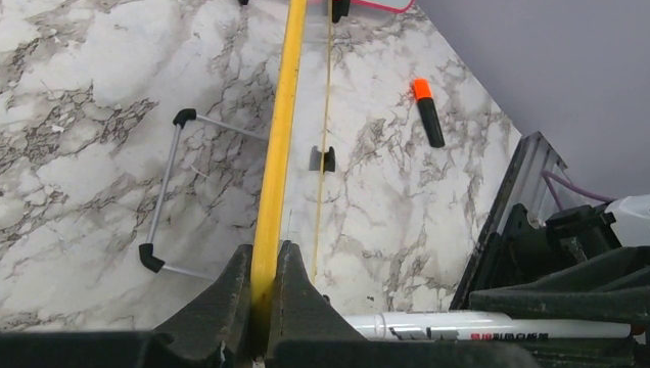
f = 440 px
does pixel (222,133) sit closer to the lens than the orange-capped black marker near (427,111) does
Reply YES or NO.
YES
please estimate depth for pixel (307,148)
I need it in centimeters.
48.9cm
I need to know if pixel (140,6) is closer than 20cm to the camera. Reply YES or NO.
NO
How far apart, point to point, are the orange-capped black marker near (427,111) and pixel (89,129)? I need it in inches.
17.9in
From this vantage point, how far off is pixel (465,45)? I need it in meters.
0.831m
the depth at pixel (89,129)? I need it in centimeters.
34.7cm
